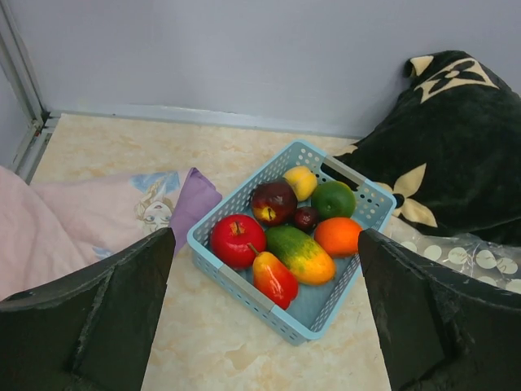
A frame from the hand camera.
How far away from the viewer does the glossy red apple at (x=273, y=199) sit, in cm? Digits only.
49.9
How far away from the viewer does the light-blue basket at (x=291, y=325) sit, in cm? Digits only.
36.3
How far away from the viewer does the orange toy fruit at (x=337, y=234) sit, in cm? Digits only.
47.8
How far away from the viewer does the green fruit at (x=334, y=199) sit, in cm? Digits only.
53.5
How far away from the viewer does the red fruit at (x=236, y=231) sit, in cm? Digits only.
44.4
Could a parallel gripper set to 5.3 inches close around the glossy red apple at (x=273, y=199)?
Yep.
